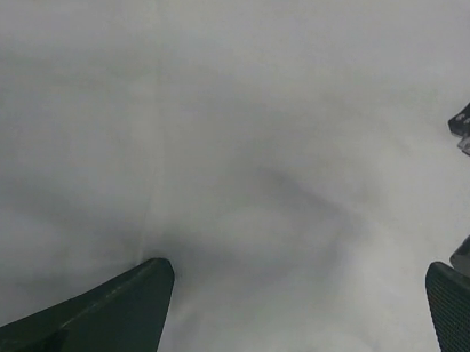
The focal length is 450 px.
**Question:** How far left or right of the fingertips is the white cloth @ column 228, row 106?
**Answer:** Left 20 millimetres

**Question:** How far is the white cloth @ column 228, row 106 in front of your fingers, counting only the gripper's forward direction?
**Answer:** 32 millimetres

